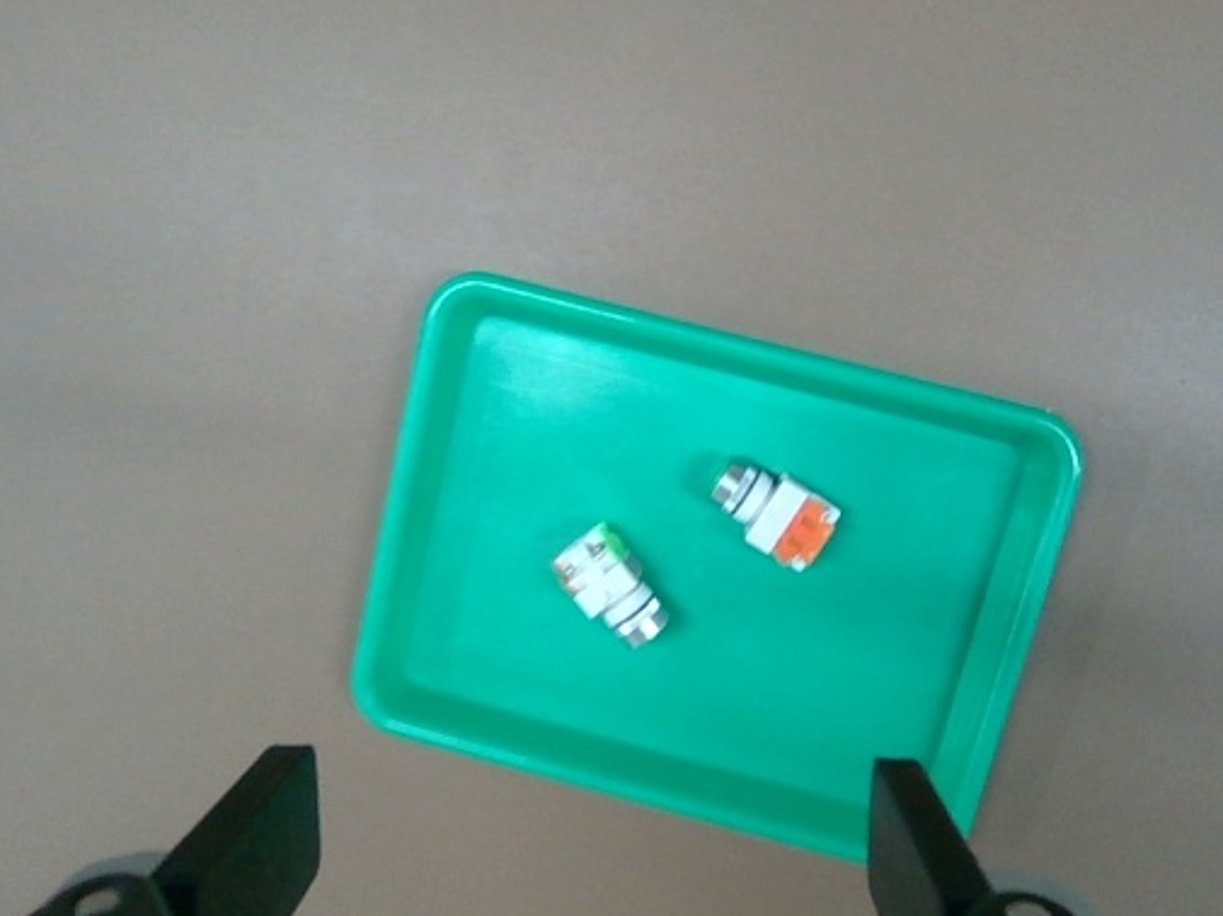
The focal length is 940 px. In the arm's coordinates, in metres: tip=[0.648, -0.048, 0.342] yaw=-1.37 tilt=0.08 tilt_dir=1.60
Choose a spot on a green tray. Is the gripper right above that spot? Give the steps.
Green tray: pixel (563, 410)
Going straight down, the gripper lands at: (685, 524)
Error right in the picture ≈ -0.065 m
Error up in the picture ≈ 0.062 m
Picture right, in the arm's axes = (cos(yaw), sin(yaw)) = (cos(-1.37), sin(-1.37)) = (0.199, -0.980)
Picture up, in the arm's axes = (-sin(yaw), cos(yaw)) = (0.980, 0.199)
Move = error right · picture right + error up · picture up = -0.065 · (0.199, -0.980) + 0.062 · (0.980, 0.199) = (0.048, 0.076) m
Target = tip + move = (0.648, -0.048) + (0.048, 0.076) = (0.696, 0.028) m
Length of the move = √(0.048² + 0.076²) = 0.090 m
Lined up (within 0.02 m)? 0.090 ≥ 0.02, so no
